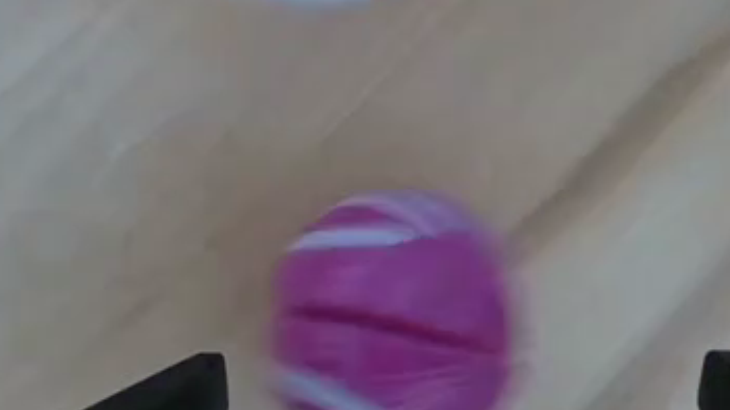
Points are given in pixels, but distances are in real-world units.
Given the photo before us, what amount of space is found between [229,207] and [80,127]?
3.2 cm

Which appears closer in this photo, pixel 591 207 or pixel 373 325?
pixel 373 325

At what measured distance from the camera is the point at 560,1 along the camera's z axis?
0.159m

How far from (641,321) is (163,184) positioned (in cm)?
12.2

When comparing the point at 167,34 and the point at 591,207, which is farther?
the point at 591,207

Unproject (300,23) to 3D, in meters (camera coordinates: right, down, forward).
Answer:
(-0.013, -0.037, 0.146)

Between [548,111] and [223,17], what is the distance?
2.98 inches

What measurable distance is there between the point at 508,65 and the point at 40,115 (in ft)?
0.325

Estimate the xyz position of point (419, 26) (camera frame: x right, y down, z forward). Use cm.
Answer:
(1.2, -3.9, 15.2)

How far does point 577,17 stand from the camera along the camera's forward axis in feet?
0.527

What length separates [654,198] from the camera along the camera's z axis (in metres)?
0.169

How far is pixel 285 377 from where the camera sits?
0.367 ft

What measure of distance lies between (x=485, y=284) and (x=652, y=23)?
9.0 cm

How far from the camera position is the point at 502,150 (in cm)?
15.8

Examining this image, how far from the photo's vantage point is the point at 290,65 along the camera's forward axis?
0.146m

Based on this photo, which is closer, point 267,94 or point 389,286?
point 389,286

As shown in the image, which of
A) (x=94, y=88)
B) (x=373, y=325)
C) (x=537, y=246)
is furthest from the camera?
(x=537, y=246)

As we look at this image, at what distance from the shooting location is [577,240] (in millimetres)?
164

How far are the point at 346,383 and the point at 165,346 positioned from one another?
0.054 m

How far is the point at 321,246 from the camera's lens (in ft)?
0.366

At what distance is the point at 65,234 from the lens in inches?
5.39

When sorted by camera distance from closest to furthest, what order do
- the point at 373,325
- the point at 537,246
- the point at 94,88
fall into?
the point at 373,325
the point at 94,88
the point at 537,246

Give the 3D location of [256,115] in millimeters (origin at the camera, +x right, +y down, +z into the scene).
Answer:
(-22, -18, 145)
